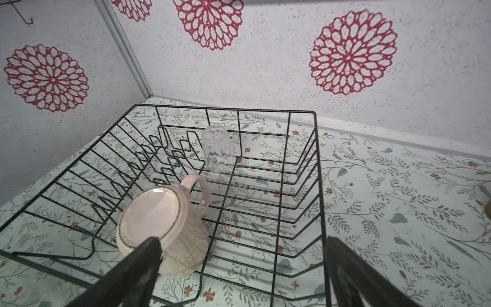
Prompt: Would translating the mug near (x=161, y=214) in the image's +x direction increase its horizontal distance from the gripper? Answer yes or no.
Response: No.

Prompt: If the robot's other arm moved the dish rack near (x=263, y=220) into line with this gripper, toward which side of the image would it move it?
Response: left

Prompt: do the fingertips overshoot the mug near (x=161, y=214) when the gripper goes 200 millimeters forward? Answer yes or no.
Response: Yes.

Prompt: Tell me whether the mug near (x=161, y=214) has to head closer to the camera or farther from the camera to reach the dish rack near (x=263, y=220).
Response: farther

